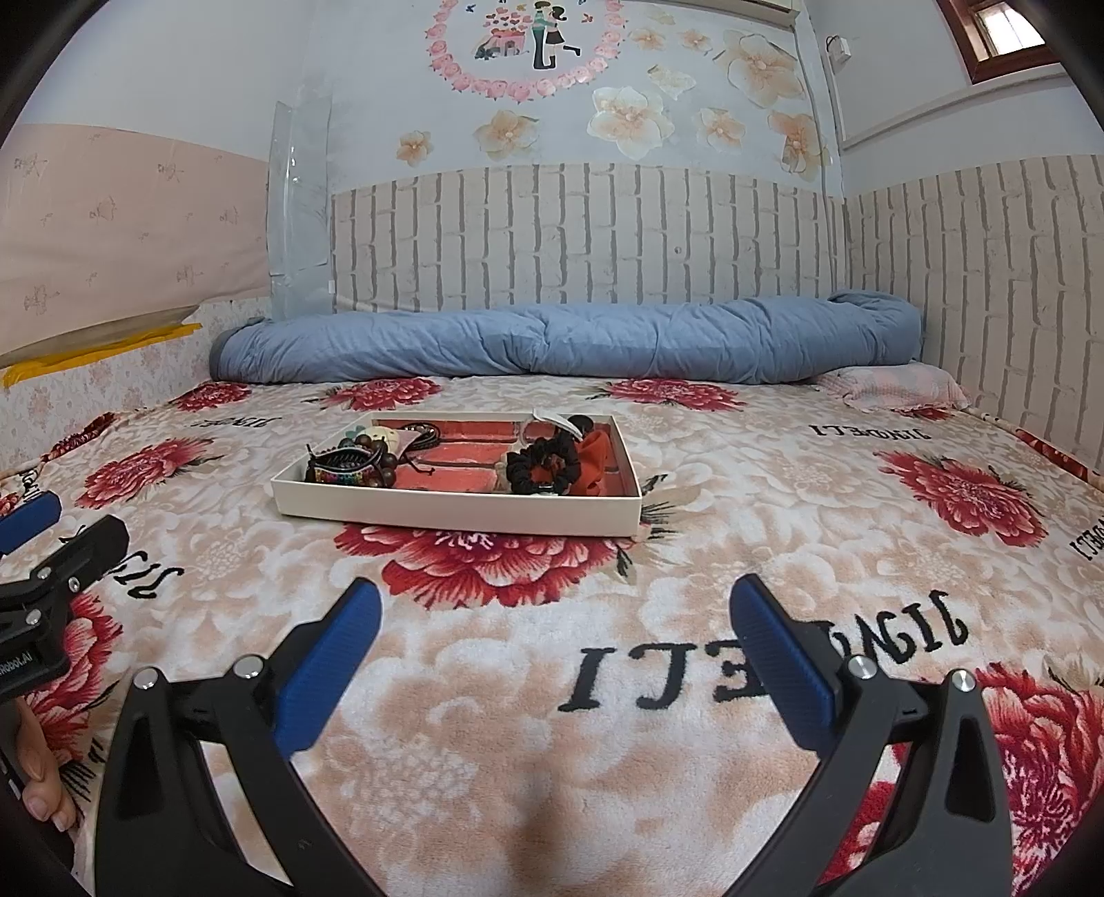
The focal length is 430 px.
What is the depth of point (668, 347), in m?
0.885
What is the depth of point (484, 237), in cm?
122.9
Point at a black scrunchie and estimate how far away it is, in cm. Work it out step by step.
Location: (557, 456)
Opposite edges: (507, 480), (577, 456)
Span in pixels = sqrt((577 - 507)^2 + (480 - 456)^2) = 74 px
Physical span: about 6.1 cm
Depth = focal length * physical span / span in pixels = 430 * 6.1 / 74 = 35.4 cm
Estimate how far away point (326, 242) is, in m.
1.228
